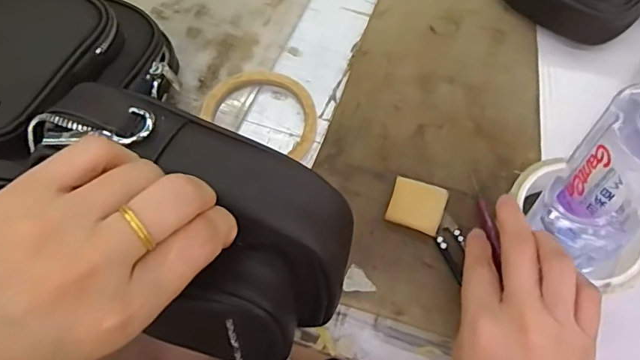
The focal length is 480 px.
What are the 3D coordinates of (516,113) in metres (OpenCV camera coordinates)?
(0.167, -0.057, 0.395)

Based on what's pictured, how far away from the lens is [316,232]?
241 millimetres

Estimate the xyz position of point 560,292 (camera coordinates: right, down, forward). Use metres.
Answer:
(0.132, 0.061, 0.260)

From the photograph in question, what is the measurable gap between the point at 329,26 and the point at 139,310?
0.348 meters

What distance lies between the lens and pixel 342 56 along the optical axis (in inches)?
17.60

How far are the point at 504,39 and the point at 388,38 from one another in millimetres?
110

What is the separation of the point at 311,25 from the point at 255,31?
55mm

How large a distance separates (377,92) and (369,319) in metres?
0.187

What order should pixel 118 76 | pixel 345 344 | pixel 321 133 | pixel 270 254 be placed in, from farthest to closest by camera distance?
pixel 321 133 > pixel 118 76 > pixel 345 344 > pixel 270 254

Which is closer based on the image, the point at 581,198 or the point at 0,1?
the point at 581,198

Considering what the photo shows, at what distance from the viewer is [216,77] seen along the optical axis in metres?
0.422

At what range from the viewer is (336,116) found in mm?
408

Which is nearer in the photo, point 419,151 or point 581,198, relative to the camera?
point 581,198

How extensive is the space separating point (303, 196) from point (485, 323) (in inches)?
4.81

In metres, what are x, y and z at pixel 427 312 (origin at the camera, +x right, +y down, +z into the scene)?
(0.073, 0.088, 0.326)

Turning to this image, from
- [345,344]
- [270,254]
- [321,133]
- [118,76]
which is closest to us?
[270,254]

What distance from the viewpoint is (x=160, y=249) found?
19.3 cm

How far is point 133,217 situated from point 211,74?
0.261 metres

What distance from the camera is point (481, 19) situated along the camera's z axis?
1.459ft

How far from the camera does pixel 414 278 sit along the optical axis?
0.336m

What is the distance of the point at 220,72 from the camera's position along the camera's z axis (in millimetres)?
425

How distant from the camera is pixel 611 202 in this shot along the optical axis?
9.16 inches

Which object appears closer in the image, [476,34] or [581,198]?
[581,198]
